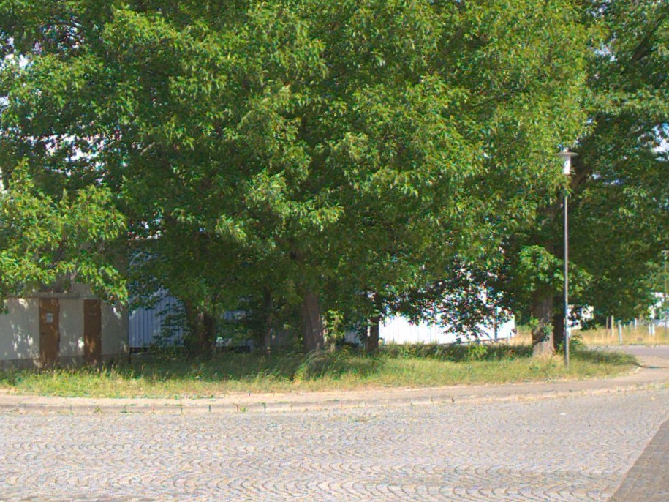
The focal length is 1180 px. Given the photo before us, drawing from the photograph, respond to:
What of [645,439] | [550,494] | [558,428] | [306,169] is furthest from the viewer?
[306,169]

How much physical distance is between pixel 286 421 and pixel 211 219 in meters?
5.14

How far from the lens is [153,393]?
2292 cm

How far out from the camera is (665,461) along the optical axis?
12396 mm

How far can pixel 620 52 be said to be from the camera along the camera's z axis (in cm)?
3553

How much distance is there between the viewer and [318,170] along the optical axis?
72.6 ft

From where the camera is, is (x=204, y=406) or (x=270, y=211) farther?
(x=270, y=211)

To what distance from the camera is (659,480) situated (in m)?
11.0

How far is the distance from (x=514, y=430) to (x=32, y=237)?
10.2 metres

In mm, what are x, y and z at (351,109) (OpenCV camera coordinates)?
(285, -2369, 21055)

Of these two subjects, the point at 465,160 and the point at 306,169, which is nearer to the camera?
the point at 465,160

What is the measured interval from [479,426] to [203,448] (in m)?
4.46

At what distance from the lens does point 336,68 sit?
80.4 ft

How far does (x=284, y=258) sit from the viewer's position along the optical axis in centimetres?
2339

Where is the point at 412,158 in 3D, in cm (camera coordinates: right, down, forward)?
(138, -158, 2145)

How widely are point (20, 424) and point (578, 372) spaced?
15751 mm

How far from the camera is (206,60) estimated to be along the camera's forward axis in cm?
2000

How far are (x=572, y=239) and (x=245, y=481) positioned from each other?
2588 centimetres

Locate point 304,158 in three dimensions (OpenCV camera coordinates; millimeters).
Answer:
(-533, -1560, 21057)

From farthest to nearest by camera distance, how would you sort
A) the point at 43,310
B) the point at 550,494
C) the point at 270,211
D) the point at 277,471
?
the point at 43,310 → the point at 270,211 → the point at 277,471 → the point at 550,494

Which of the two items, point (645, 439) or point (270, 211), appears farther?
point (270, 211)

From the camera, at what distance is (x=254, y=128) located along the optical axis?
67.5 ft

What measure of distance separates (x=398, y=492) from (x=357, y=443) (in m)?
4.19
